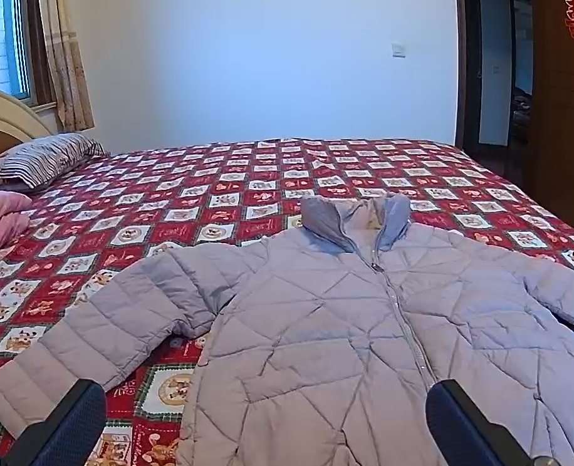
Prompt: Need the camera-distance difference: the point at (203, 42) minus the point at (302, 385).
Response: Roughly 1.82 m.

Prompt: Depth estimate for the point at (571, 439), please.
Response: Roughly 0.26 m.

Prompt: How far are the point at (536, 165) and the point at (203, 42) from each other?
Response: Roughly 2.66 m.

Prompt: Is the point at (503, 87) less than 2.5 m away from where the picture was taken?
Response: No.

Prompt: Compute the norm of the vector from the point at (514, 178) to the point at (302, 385).
Response: Roughly 3.82 m.

Prompt: Report the depth value at the point at (514, 178).
Response: Roughly 3.36 m.

Prompt: What's the depth to the point at (566, 232)?
Response: Roughly 0.77 m.

